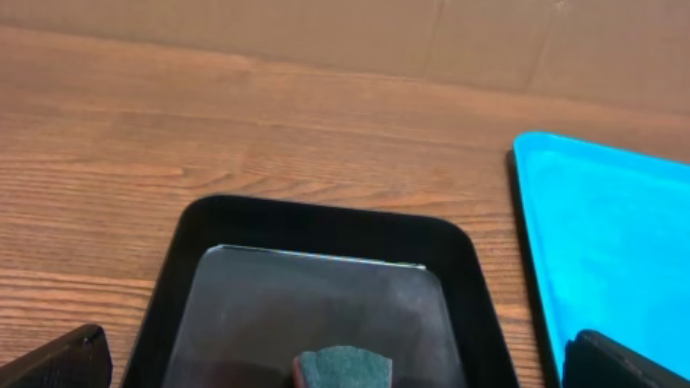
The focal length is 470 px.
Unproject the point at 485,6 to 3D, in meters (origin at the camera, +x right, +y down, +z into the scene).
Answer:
(0.170, -0.228, 0.567)

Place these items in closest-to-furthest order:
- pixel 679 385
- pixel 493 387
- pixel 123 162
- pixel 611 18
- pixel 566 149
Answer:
pixel 679 385 → pixel 493 387 → pixel 123 162 → pixel 566 149 → pixel 611 18

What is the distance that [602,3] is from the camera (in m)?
0.572

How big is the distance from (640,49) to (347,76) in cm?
38.5

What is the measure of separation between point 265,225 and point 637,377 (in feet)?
0.850

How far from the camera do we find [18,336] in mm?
249

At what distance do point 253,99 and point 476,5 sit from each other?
295mm

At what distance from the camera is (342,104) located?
520 mm

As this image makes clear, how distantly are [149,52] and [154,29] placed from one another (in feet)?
0.123

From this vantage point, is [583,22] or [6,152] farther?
[583,22]

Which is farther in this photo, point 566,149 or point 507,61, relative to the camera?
point 507,61

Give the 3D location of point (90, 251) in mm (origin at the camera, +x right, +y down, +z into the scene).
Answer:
(-166, 37, 303)

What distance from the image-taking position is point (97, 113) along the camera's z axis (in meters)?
0.429

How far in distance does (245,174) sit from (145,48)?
0.273 m

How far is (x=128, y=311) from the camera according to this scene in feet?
0.893

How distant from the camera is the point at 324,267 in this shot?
32.2 cm

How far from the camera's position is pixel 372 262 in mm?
331

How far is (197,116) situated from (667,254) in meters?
0.437

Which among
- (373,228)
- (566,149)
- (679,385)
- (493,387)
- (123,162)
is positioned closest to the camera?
(679,385)

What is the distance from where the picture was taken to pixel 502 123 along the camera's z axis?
548mm

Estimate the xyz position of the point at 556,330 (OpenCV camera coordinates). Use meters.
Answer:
(0.135, 0.088, 0.304)

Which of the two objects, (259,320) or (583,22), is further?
(583,22)

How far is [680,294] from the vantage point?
1.174ft
